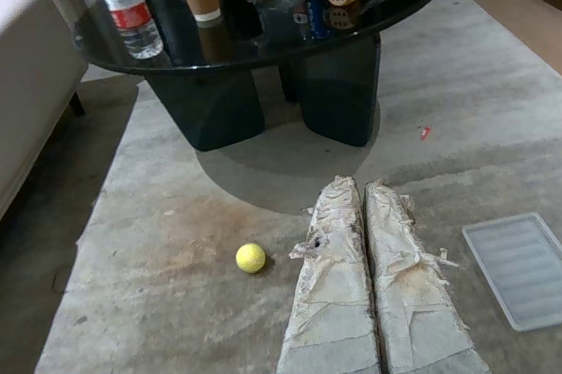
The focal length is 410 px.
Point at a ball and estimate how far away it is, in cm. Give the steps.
Pixel: (251, 258)
Edges: (238, 248), (263, 268)
Apparent size = √((263 - 238)² + (268 - 248)²) = 32 px
Real size ≈ 7.3 cm
Depth = focal length × real size / apparent size = 410 × 7.3 / 32 = 93.5 cm
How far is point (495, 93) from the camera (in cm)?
132.9
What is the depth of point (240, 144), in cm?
131.6
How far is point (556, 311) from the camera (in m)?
0.783
